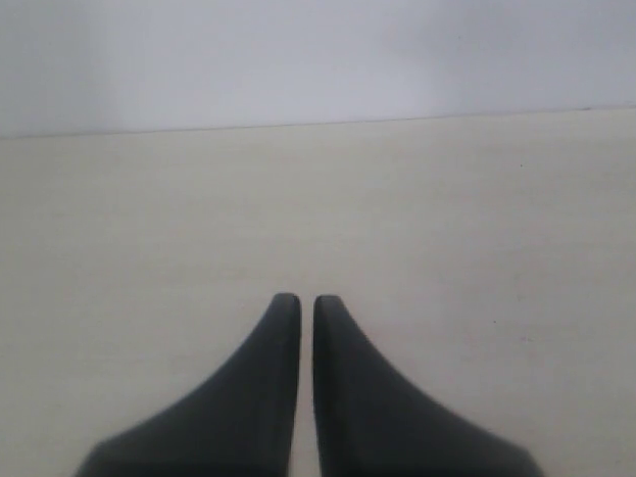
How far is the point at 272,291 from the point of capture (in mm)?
384

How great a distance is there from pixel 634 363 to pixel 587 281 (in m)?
0.073

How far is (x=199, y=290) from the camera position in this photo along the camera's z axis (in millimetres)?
390

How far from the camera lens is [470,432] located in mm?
65

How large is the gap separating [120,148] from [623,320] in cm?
51.9

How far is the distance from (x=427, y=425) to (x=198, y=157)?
0.525 meters

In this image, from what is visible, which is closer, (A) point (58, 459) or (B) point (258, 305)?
(A) point (58, 459)

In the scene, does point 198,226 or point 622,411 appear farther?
point 198,226

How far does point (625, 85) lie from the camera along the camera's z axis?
580 mm

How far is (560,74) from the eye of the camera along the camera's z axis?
56.8 centimetres

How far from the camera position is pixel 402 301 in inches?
14.58

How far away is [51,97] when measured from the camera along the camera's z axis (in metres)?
0.576

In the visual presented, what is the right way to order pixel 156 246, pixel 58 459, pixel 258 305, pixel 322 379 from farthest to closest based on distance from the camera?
pixel 156 246 → pixel 258 305 → pixel 58 459 → pixel 322 379

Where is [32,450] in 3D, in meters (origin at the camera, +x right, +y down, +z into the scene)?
(-0.163, 0.121, 0.294)

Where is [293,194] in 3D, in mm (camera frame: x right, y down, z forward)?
(-24, -43, 486)

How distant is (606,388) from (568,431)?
0.043 metres

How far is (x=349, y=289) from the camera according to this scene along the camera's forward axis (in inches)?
15.01

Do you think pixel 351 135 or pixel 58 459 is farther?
pixel 351 135

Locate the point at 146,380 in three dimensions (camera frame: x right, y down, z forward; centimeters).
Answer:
(-11.0, 9.1, 32.9)

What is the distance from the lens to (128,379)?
33.1 cm

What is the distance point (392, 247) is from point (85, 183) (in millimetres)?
329

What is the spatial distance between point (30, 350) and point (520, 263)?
36.3 cm

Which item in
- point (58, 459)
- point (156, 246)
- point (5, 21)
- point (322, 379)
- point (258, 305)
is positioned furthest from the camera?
point (5, 21)
